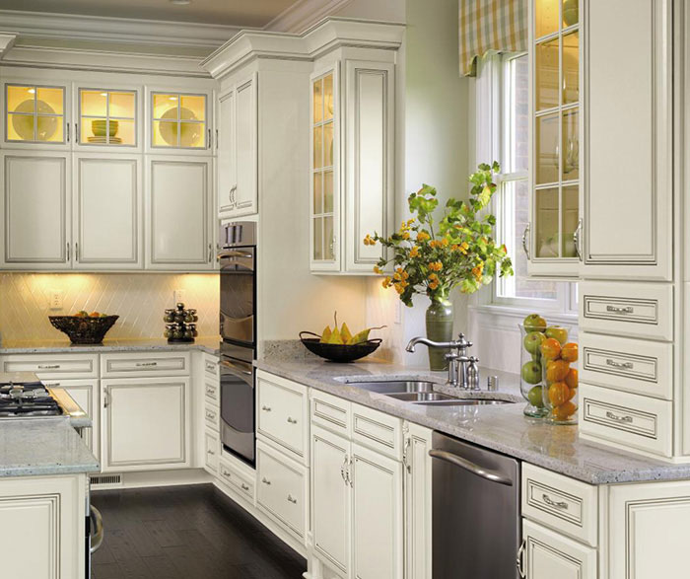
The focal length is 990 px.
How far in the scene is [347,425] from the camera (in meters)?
3.87

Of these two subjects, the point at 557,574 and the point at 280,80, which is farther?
the point at 280,80

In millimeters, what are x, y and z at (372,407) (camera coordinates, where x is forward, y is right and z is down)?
(3611, 99, 430)

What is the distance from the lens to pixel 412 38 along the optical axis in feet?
15.5

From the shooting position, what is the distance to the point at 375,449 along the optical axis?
360 centimetres

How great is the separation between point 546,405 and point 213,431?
3.28 m

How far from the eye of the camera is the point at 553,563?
96.2 inches

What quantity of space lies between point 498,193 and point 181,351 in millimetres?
2450

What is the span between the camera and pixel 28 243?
6.07 meters

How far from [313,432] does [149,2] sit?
10.2 feet

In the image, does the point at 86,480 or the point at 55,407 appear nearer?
the point at 86,480

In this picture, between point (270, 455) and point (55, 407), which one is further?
point (270, 455)

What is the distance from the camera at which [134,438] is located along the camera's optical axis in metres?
6.03

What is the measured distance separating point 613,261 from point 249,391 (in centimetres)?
293

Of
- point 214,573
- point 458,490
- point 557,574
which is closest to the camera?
point 557,574

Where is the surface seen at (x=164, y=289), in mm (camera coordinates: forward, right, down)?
(6723, -1224, 0)

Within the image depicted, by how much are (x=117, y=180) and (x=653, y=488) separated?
4615mm

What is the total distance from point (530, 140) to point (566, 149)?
0.64 feet

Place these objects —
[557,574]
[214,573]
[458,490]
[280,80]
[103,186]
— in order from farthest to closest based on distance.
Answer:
[103,186], [280,80], [214,573], [458,490], [557,574]

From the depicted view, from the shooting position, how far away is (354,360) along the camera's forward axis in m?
4.92

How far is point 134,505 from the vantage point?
5.65m

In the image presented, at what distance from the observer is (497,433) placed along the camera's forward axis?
112 inches

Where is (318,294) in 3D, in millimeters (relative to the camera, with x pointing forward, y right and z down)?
(5336, -140, 26)
